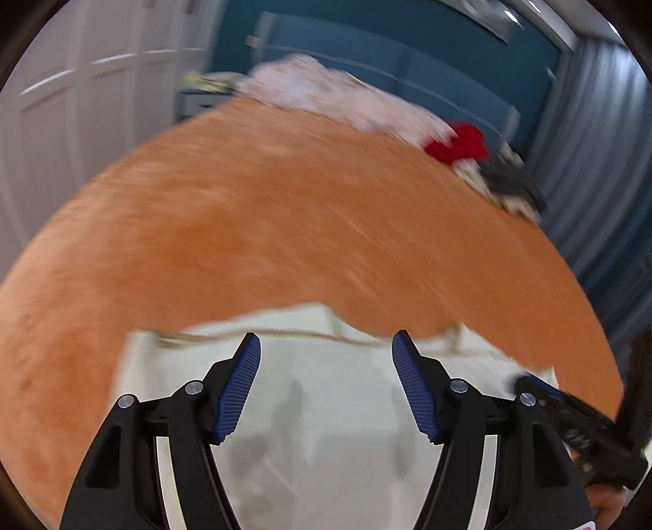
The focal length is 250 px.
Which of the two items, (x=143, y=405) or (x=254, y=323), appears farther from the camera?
(x=254, y=323)

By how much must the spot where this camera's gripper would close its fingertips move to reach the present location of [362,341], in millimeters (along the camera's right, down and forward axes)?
(39, 39, 141)

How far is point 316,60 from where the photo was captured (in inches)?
42.10

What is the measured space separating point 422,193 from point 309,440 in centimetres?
66.8

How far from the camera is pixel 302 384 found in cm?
21.3

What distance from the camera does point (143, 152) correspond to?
44.3 centimetres

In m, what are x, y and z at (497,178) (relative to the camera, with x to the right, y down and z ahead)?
(0.726, -0.411, 0.844)

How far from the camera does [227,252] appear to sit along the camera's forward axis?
31.9 cm

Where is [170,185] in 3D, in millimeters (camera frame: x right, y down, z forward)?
(-290, -165, 381)

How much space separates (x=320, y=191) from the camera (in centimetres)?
49.6

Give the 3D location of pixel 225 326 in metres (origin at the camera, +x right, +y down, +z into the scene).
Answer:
(-0.101, 0.051, 0.234)

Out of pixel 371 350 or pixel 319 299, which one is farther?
pixel 319 299

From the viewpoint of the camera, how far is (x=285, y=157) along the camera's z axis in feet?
1.884

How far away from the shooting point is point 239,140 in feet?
1.938

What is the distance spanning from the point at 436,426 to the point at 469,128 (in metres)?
1.661

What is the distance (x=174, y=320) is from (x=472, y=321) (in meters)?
0.420

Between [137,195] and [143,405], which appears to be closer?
[143,405]

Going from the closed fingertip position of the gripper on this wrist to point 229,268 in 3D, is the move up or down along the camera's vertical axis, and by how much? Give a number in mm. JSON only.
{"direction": "up", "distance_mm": 44}

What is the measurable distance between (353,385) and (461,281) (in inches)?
12.35

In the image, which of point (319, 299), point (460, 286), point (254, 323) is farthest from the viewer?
point (460, 286)

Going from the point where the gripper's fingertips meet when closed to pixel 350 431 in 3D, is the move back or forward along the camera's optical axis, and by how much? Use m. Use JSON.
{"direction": "forward", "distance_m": 0.062}

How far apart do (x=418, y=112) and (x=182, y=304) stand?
4.628ft

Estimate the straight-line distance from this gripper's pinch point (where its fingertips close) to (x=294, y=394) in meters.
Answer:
0.106

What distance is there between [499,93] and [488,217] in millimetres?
1416

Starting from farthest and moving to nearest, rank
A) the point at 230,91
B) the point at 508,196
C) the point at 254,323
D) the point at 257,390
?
the point at 230,91 → the point at 508,196 → the point at 254,323 → the point at 257,390

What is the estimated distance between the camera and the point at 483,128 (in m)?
1.330

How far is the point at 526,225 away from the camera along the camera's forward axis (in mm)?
915
